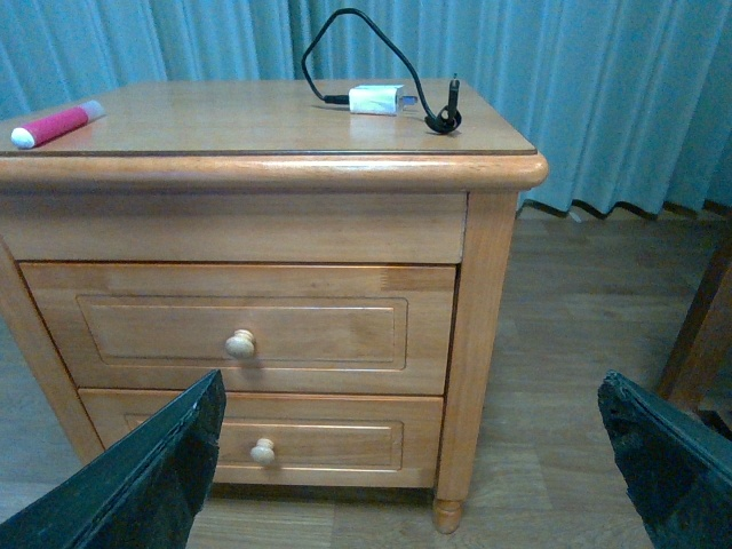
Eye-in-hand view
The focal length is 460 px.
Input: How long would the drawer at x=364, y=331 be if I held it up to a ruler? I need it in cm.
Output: Roughly 37.3 centimeters.
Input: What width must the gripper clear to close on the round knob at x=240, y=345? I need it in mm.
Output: Something like 26 millimeters.
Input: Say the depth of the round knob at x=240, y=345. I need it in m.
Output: About 0.406 meters from the camera.
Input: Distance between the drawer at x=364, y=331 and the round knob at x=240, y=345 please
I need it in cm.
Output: About 11.1 centimeters, straight-line.
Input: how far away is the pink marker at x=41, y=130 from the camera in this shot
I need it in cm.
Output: 34.6 centimeters from the camera.
